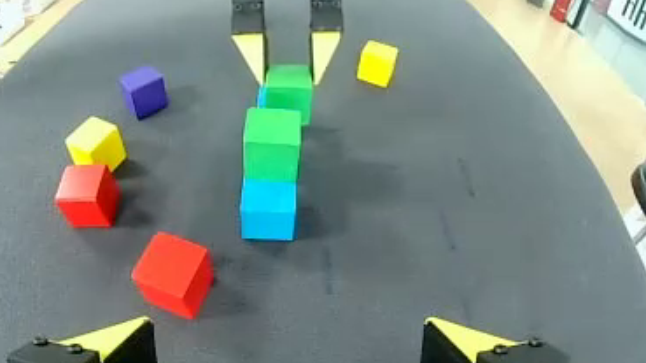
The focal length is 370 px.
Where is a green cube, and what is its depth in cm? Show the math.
Pixel: (273, 132)
Opposite edges: (269, 178), (274, 108)
Size in pixels = √((274 − 269)² + (178 − 108)²) = 70 px
Physical size ≈ 3.9 cm
Depth = focal length × physical size ÷ size in pixels = 370 × 3.9 ÷ 70 = 20.6 cm
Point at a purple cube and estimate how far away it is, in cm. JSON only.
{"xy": [144, 88], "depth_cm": 26.8}
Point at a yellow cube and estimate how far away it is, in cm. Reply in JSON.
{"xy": [93, 144], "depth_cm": 21.8}
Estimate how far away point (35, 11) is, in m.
2.100
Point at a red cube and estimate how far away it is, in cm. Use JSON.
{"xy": [86, 197], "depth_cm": 19.1}
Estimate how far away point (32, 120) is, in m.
0.278
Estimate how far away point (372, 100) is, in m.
0.322
